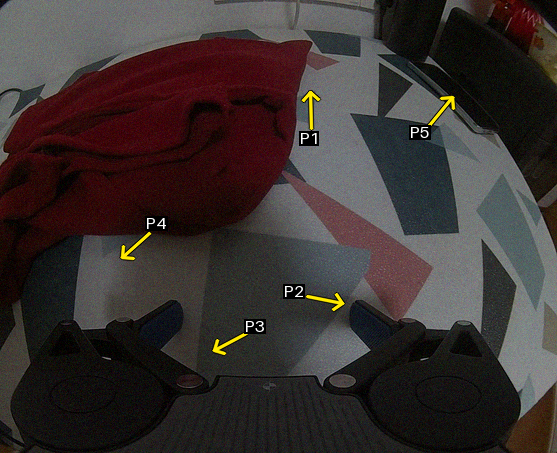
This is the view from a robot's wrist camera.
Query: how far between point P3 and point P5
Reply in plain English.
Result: The distance from point P3 to point P5 is 40.1 centimetres.
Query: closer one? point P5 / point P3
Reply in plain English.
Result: In this photo, of point P5 and point P3, the one closer to the camera is point P3.
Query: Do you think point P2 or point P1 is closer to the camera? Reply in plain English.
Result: Between point P2 and point P1, the one more in the foreground is point P2.
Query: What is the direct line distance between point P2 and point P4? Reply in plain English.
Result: The straight-line distance between point P2 and point P4 is 14.7 centimetres.
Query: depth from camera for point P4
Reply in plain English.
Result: From the viewpoint of this photo, point P4 is 16.0 centimetres away.
